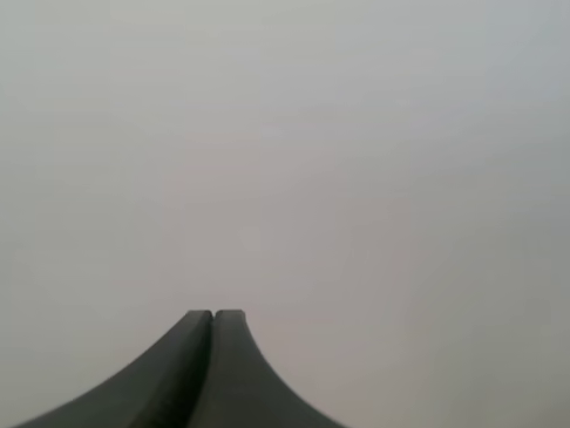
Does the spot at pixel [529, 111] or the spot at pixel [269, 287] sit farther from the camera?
spot at pixel [269, 287]
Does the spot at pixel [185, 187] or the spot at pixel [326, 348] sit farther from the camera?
spot at pixel [326, 348]
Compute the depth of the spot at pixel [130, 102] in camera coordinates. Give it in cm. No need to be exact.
32
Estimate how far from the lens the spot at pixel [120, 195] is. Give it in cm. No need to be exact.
35
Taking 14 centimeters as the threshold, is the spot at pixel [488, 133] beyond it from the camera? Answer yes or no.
yes
